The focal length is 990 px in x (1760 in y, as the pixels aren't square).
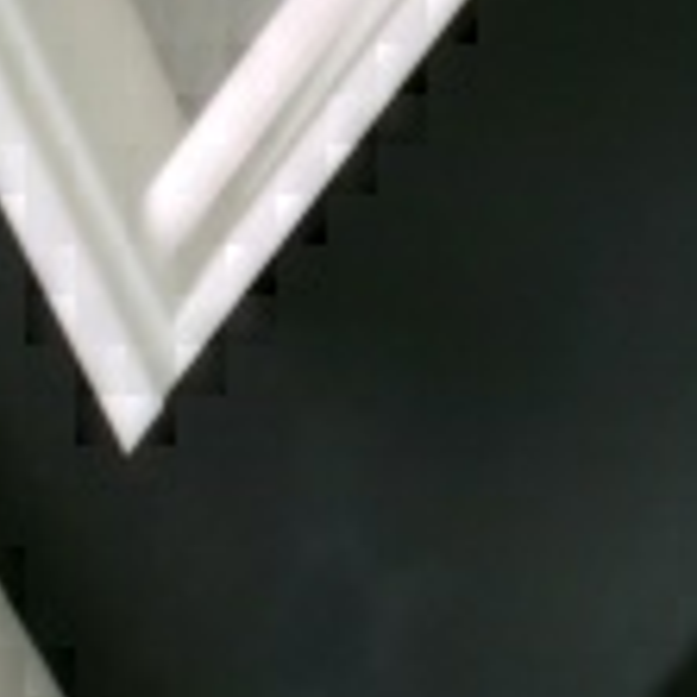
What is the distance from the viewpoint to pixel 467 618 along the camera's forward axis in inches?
8.07

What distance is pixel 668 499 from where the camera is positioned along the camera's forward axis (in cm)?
20.1

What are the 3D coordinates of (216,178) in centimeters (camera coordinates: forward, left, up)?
(13.8, 1.8, 1.3)

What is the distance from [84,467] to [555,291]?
0.314ft

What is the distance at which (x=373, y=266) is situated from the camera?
0.193 metres

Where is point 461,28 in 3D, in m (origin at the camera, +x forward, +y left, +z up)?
(0.187, -0.021, 0.034)

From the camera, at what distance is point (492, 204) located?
0.628 ft

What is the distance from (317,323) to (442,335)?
0.025 metres

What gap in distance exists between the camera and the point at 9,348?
0.196 meters

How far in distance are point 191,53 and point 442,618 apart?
0.082 metres

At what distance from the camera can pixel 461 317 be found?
0.639 feet

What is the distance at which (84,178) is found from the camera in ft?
0.437

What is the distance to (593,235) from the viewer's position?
0.631 feet

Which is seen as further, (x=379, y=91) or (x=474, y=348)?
(x=474, y=348)

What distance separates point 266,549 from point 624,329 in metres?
0.076

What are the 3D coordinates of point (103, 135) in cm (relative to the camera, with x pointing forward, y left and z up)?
(14.0, 3.4, 1.7)

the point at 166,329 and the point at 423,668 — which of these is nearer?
the point at 166,329

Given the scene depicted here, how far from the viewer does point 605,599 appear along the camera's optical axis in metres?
0.204

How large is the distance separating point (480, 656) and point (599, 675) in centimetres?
2.6
